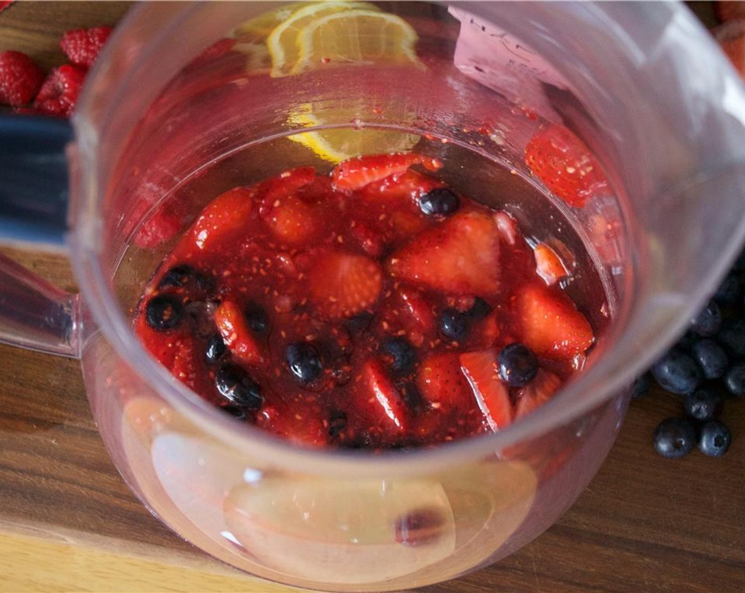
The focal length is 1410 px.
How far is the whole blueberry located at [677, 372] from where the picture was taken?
18.5 inches
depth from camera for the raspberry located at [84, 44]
19.6 inches
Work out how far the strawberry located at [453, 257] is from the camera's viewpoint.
17.5 inches
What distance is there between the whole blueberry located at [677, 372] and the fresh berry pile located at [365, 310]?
4.4 inches
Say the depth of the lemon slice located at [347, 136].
18.4 inches
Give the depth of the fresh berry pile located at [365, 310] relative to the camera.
17.1 inches
